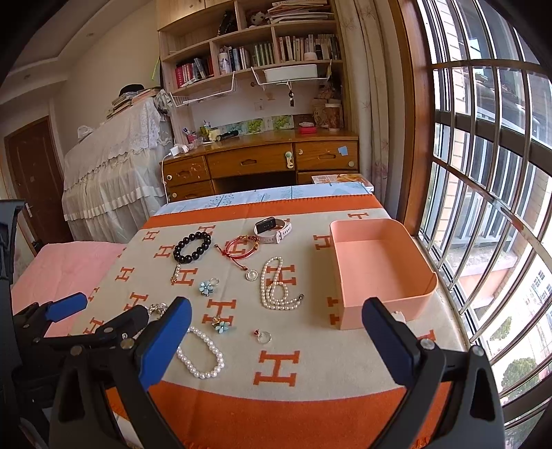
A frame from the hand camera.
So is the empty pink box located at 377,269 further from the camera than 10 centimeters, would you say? yep
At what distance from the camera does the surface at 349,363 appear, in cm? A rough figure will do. approximately 19 centimeters
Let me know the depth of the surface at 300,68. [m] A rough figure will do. approximately 0.92 meters
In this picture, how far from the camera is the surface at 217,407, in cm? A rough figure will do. approximately 17 centimeters
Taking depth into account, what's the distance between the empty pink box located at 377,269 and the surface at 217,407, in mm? approximately 290 millimeters
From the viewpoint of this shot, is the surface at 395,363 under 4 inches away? yep
